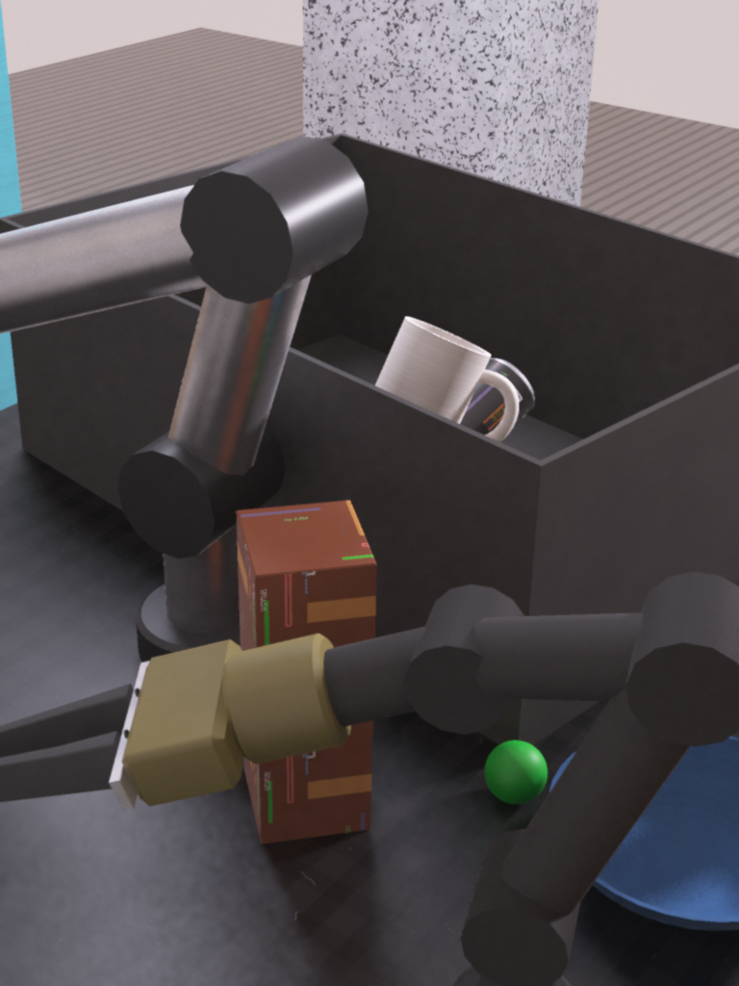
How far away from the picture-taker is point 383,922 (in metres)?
0.863

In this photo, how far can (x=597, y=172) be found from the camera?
5.222 m

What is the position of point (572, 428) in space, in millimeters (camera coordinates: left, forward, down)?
(-191, 1405, -61)

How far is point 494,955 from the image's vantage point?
719 millimetres

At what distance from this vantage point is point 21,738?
2.632 feet

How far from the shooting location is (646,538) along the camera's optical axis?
3.324 feet

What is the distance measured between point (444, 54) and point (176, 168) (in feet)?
6.801

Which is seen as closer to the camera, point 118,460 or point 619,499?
point 619,499

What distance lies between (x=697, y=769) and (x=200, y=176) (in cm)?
74.1

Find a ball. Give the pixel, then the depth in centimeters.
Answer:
(516, 772), 93.2 centimeters

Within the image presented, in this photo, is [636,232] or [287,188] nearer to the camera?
[287,188]

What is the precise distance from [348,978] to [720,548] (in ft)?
1.464

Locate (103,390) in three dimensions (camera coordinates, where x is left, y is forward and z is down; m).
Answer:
(0.220, 1.230, -0.085)

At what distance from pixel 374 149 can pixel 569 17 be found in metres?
2.121

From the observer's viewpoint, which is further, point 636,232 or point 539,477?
point 636,232

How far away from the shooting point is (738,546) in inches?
44.02

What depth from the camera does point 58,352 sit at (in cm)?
126.3

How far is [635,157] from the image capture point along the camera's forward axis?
539.3cm
